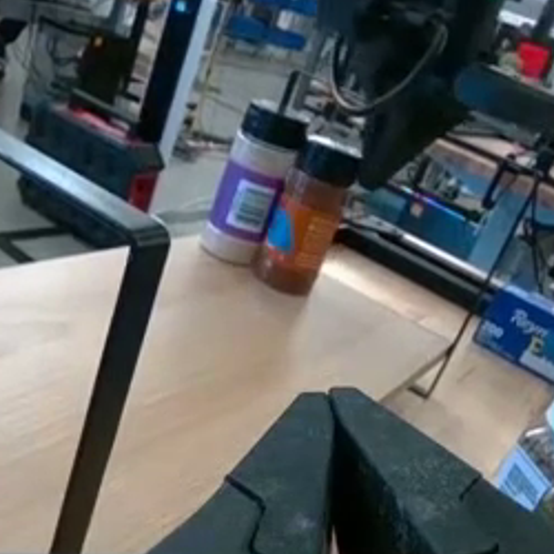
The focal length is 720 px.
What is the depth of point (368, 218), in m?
0.869
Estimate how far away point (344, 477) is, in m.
0.085
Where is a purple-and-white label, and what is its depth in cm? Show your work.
Position in the image: (251, 180)
Opposite edges: (231, 235), (254, 172)
Size in the image = sqrt((254 - 231)**2 + (235 - 172)**2) = 67 px
Physical size ~ 4.7 cm
Depth = focal length * physical size / size in the image = 720 * 4.7 / 67 = 50.5 cm
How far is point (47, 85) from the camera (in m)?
3.575
